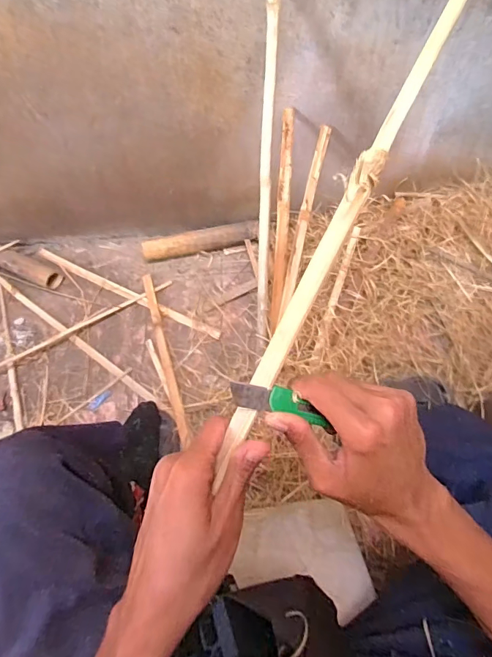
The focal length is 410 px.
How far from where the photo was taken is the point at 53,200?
1083mm

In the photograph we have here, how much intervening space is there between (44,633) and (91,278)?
0.85 metres

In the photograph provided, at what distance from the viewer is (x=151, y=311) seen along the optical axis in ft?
3.69

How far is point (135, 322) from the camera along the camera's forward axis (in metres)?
1.13

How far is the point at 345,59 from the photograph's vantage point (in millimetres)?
741

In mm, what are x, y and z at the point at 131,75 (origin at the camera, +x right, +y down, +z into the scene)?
(-228, -506, 730)

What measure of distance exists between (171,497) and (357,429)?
14.0 centimetres

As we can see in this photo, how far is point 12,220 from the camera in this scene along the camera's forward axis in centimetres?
114.8

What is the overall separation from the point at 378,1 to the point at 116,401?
1017 mm

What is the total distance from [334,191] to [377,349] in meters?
0.42

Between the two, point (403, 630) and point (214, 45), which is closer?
point (403, 630)

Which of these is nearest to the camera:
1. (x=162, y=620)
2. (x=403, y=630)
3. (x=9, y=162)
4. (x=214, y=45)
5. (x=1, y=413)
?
(x=162, y=620)

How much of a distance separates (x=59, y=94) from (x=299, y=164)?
1.703ft

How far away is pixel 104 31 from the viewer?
64.8cm

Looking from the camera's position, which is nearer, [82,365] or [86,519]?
[86,519]

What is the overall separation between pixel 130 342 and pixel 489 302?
2.968 ft

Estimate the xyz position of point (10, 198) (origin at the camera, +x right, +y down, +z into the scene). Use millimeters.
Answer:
(-621, -361, 1069)

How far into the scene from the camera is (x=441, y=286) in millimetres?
1041

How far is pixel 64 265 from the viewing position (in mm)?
1177

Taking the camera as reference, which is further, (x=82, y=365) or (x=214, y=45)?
(x=82, y=365)

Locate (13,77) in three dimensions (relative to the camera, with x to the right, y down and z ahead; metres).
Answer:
(-0.450, -0.491, 0.728)

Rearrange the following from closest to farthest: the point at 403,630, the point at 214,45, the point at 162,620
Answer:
1. the point at 162,620
2. the point at 403,630
3. the point at 214,45

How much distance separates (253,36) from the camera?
678 mm
